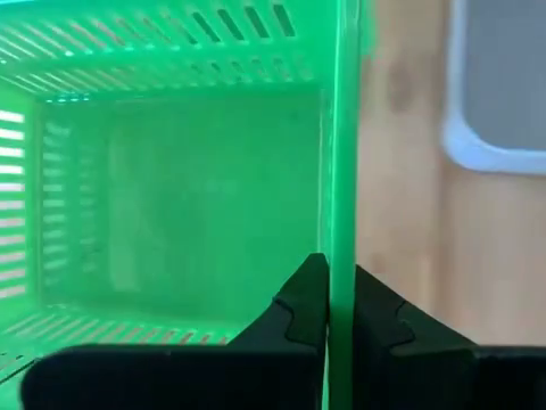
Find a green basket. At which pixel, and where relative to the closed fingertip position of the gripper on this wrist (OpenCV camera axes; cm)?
(150,195), offset (-9.2, -2.6, 12.0)

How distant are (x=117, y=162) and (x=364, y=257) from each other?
168mm

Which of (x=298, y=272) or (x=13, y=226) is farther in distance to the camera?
(x=13, y=226)

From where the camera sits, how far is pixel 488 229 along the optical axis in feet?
0.722

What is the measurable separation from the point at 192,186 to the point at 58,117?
10.4 centimetres

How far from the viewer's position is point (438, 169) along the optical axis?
232 mm

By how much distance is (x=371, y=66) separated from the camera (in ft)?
0.823

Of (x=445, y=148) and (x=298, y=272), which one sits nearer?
(x=298, y=272)

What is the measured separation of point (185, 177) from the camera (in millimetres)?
222

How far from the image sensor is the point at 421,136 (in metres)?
0.237

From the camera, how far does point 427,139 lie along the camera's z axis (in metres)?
0.236

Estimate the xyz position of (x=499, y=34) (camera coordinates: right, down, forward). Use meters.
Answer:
(0.148, -0.111, 0.228)

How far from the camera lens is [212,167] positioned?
0.217 metres

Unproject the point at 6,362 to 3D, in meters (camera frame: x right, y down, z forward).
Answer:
(-0.138, 0.082, 0.200)

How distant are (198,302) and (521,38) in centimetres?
26.1

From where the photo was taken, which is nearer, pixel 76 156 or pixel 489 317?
pixel 489 317

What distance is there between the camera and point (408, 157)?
238 millimetres

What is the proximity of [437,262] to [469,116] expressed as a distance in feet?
0.316
